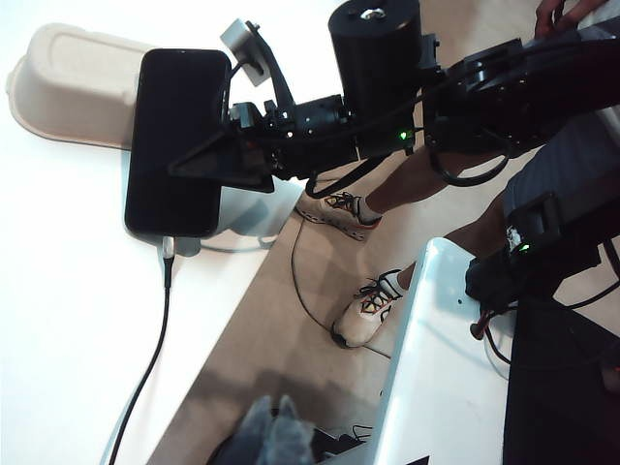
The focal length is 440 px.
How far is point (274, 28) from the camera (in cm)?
61.2
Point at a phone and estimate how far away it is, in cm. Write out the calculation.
Position in the image: (181, 102)
Edges: (170, 234), (185, 50)
Size in pixels = √((185 - 170)² + (234 - 50)²) = 185 px
Real size ≈ 17.2 cm
Distance = focal length × real size / size in pixels = 440 × 17.2 / 185 = 40.9 cm
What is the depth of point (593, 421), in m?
0.492
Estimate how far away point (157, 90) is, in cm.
38.6
